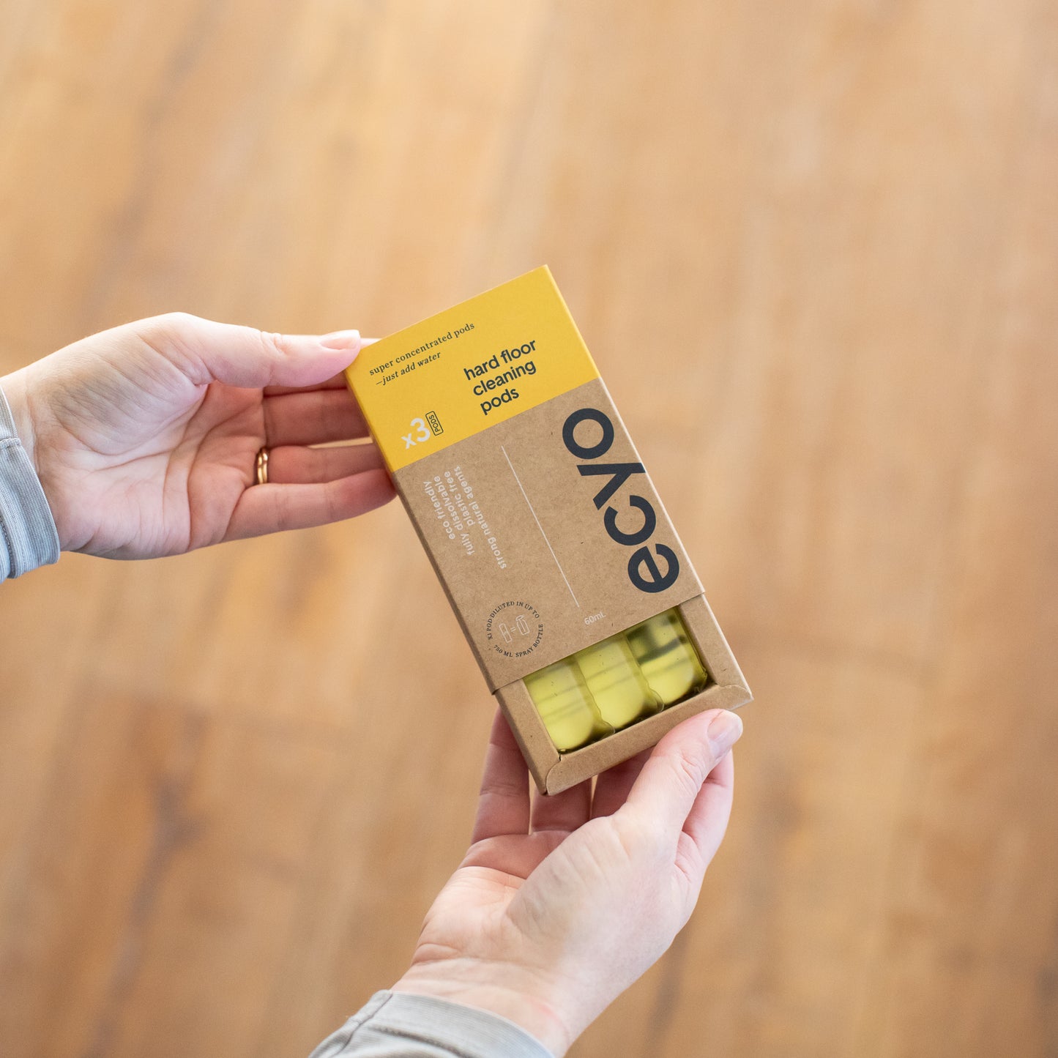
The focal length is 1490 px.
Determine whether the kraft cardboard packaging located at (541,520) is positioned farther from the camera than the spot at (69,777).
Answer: no
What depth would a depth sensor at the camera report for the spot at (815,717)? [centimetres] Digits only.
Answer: 56.1
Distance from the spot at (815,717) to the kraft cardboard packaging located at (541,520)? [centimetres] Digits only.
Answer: 19.4
